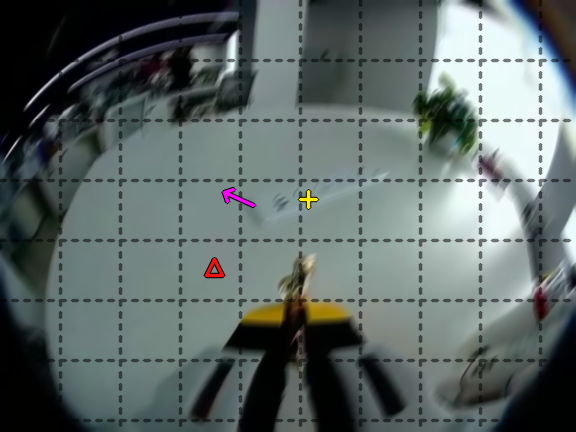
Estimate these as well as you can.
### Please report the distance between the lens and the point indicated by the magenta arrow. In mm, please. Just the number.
292

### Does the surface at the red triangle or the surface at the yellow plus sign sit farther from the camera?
surface at the yellow plus sign

